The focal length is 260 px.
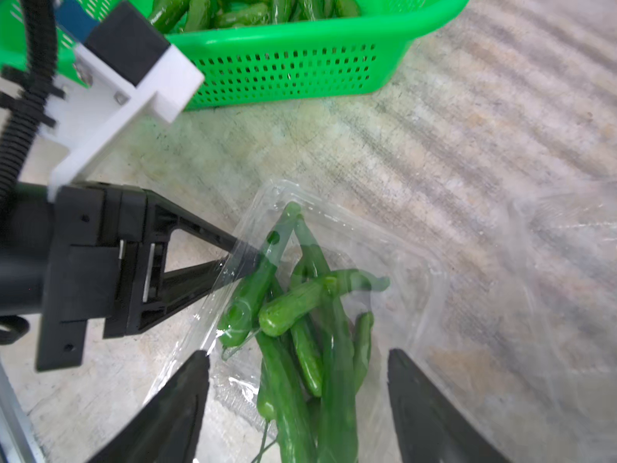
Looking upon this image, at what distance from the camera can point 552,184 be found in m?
0.239

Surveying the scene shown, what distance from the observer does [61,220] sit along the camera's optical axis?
3.80 inches

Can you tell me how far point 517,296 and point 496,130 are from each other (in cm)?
14.4

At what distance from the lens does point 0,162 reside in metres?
0.092

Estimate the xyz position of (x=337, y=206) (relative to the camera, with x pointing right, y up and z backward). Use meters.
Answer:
(0.026, 0.022, -0.238)

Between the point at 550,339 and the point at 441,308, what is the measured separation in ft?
0.261

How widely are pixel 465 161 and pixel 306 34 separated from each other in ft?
0.580

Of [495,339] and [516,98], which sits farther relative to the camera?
[516,98]

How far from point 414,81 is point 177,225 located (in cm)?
26.7

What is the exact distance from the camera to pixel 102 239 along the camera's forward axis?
10.7 cm

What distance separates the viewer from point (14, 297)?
0.310 feet

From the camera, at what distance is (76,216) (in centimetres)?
9.9

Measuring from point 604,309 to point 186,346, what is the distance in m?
0.330

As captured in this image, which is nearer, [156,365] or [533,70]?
[156,365]

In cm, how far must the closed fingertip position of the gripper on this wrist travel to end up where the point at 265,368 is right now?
7.8

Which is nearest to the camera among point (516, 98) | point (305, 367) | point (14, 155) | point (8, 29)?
point (14, 155)

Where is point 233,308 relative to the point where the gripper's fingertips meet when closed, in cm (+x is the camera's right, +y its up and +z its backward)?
(-4.5, 0.1, -7.0)

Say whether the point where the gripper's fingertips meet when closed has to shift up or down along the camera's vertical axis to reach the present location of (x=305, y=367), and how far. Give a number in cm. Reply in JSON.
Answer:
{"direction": "down", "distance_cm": 3.2}

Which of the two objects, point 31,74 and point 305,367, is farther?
point 305,367

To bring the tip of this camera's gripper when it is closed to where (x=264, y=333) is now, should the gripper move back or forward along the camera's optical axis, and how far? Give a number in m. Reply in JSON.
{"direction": "forward", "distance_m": 0.072}

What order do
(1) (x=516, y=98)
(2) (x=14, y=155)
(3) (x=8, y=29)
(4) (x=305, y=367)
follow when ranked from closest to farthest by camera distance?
(2) (x=14, y=155) → (4) (x=305, y=367) → (3) (x=8, y=29) → (1) (x=516, y=98)

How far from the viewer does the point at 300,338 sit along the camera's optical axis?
17.1 centimetres

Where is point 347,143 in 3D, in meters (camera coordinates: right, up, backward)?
(0.037, 0.081, -0.254)

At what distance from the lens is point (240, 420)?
19.9 centimetres

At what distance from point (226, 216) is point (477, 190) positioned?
0.752 feet

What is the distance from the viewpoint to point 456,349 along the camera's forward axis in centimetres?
20.8

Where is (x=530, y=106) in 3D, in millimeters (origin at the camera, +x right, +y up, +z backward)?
(216, 114, -259)
